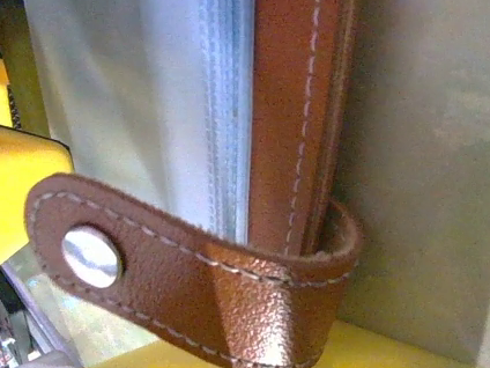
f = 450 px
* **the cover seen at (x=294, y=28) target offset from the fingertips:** 0.2cm to the right, 6.3cm up, 1.0cm back.
